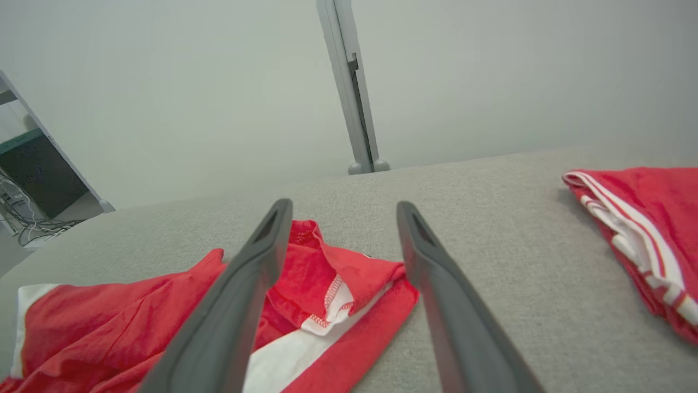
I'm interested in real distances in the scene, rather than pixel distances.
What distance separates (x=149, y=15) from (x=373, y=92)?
0.537 metres

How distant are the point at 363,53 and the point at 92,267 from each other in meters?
0.588

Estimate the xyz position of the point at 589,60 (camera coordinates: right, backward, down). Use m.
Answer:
(0.464, -0.488, -0.253)

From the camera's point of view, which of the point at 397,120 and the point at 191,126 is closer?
the point at 397,120

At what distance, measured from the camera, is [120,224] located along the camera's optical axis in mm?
468

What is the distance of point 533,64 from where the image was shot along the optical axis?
511mm

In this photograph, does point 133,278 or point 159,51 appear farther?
point 159,51

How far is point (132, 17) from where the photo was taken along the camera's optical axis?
1.941 ft

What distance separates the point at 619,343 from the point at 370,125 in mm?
565

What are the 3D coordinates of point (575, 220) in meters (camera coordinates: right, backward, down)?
(0.206, -0.233, 0.025)

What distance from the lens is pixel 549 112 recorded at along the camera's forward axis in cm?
55.2

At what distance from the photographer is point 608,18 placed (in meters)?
0.447

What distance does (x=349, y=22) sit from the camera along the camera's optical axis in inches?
20.96

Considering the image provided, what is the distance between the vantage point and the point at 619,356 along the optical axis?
0.145m

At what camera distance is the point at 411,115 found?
0.612 meters

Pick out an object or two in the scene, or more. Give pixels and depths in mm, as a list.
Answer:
- red garment (643, 229): 180 mm

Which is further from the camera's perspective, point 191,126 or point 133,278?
point 191,126

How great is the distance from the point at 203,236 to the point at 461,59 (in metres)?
0.560
